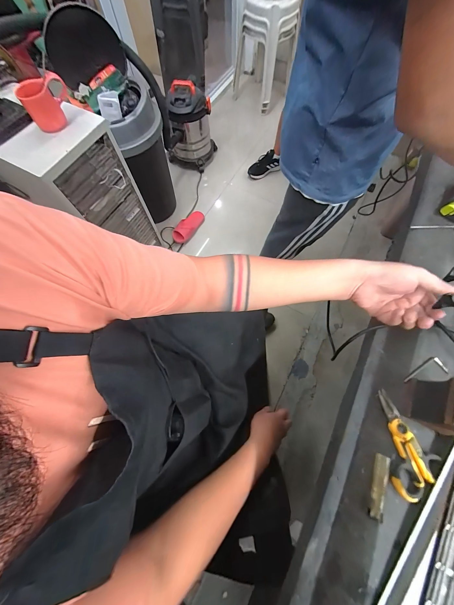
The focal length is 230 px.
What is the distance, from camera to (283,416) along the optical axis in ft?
1.999

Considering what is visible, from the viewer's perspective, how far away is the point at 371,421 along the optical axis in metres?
0.358

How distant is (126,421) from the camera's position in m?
0.221

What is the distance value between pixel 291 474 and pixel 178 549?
692 millimetres

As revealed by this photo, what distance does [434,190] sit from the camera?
19.97 inches

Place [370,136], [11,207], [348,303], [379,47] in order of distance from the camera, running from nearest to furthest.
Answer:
[11,207]
[379,47]
[370,136]
[348,303]

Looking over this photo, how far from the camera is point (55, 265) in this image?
0.192 m

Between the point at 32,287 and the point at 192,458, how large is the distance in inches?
18.02

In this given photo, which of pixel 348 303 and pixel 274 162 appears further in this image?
pixel 274 162

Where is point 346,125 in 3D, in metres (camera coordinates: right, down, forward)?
(0.222, -0.330, 0.420)

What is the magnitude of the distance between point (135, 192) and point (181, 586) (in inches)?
45.06

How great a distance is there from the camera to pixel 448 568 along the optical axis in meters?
0.227

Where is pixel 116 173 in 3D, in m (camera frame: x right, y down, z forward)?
(-0.419, -0.489, 0.853)

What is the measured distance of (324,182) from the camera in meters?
0.523

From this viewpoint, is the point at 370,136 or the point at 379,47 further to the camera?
the point at 370,136

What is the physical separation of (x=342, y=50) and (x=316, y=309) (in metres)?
0.995

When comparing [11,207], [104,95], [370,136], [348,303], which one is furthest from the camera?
[348,303]

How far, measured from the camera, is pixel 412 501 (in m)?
0.310

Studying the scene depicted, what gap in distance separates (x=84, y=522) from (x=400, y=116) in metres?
0.596

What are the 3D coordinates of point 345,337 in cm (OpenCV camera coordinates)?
(60.0, 17.8, 114.1)

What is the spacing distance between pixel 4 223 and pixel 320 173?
1.862 feet

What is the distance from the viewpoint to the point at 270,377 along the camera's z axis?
44.52 inches

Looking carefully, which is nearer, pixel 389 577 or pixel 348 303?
pixel 389 577
